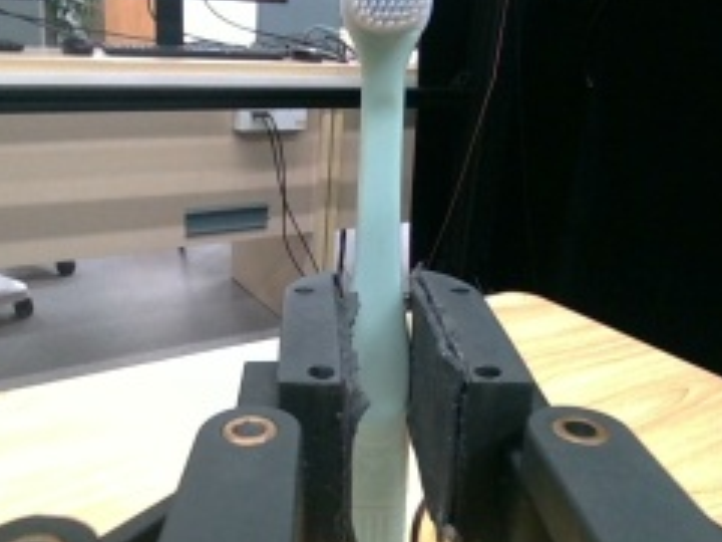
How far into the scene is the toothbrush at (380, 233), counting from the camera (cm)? The camera is 11.1 centimeters from the toothbrush at (380, 233).
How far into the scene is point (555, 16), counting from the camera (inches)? Its depth is about 55.4 inches.
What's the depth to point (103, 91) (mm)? The camera is 1023 millimeters from point (103, 91).
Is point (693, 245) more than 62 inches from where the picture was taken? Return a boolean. false
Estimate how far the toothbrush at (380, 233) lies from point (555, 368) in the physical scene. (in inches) Roughly 14.9 inches.
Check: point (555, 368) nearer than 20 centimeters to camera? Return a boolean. false
